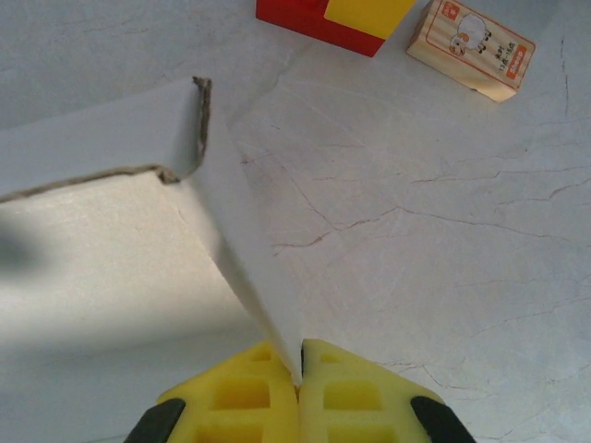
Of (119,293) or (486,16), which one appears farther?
(486,16)

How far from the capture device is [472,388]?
19.8 centimetres

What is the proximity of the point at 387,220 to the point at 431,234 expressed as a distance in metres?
0.026

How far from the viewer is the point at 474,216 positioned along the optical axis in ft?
0.648

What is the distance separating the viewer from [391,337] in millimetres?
193

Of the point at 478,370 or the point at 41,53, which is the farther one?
the point at 478,370

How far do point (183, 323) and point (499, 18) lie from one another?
225 mm

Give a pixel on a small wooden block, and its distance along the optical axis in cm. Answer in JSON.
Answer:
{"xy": [471, 48], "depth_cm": 18.1}

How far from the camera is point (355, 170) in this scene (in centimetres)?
19.0

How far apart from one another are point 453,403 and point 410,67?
0.603 ft

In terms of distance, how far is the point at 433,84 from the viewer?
0.637 ft

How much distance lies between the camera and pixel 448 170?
0.196m

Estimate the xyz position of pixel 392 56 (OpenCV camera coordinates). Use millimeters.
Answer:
(54, -88, 191)

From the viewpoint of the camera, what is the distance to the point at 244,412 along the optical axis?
0.198 feet

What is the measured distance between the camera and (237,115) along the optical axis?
7.17 inches

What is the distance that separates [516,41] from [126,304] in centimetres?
21.9

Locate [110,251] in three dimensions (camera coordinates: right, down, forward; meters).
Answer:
(-0.058, 0.009, 0.116)

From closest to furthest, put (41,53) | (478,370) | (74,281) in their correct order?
(74,281)
(41,53)
(478,370)
